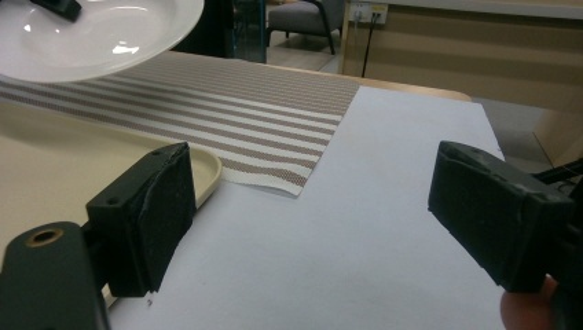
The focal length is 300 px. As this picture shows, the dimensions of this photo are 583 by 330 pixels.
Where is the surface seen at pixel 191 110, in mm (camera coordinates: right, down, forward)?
(-112, -63, 338)

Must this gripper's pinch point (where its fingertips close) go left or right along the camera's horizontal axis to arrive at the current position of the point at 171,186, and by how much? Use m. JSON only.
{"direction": "left", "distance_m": 0.043}

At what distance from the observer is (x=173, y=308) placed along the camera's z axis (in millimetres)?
149

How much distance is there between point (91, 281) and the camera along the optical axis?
52mm

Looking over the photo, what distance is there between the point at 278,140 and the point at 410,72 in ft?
4.391

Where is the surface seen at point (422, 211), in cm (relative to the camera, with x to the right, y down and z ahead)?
(9.4, 3.2, 21.2)

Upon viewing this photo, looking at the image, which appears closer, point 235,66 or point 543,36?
point 235,66

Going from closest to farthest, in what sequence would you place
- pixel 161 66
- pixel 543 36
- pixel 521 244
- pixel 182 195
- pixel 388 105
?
pixel 521 244
pixel 182 195
pixel 388 105
pixel 161 66
pixel 543 36

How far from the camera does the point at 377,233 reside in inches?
7.61

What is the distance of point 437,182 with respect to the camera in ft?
0.314

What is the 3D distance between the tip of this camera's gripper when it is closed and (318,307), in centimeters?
7.5

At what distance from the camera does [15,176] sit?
0.226 metres

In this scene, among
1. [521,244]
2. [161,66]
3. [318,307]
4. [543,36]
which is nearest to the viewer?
[521,244]

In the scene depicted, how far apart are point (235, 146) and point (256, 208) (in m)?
0.086

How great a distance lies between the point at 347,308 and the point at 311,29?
127.51 inches

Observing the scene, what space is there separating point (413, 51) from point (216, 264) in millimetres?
1467

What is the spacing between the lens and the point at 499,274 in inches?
2.99

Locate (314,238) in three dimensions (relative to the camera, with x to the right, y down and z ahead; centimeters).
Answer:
(1.5, 4.6, 18.9)

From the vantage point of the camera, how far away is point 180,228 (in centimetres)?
9.2

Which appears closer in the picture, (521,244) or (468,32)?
(521,244)

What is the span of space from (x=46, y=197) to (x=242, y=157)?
0.144 m

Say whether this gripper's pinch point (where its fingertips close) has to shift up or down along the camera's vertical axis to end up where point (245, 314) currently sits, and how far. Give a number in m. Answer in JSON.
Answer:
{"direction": "down", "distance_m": 0.065}

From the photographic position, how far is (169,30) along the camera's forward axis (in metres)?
0.312

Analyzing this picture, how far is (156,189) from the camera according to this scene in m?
0.076

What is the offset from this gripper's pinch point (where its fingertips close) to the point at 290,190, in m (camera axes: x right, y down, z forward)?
(-0.009, 0.010, 0.113)

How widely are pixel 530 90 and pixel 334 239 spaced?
153.9 cm
